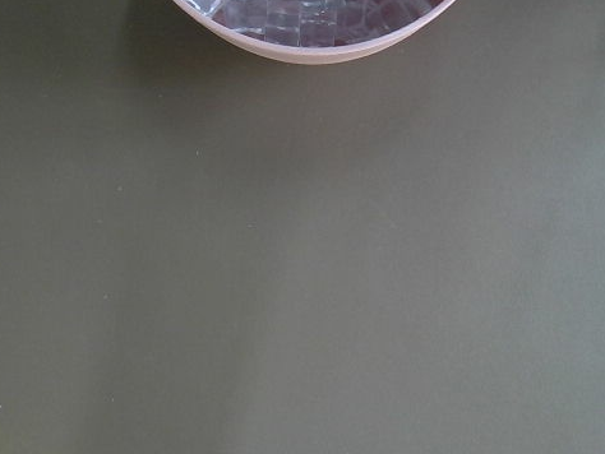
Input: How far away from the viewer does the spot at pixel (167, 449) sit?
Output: 37.0 cm
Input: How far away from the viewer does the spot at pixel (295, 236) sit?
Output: 37.6 cm
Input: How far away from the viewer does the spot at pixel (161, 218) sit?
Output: 37.8 cm
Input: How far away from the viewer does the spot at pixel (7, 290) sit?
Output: 37.7 cm
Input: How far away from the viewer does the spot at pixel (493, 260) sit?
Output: 37.4 cm
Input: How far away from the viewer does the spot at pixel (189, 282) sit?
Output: 37.6 cm
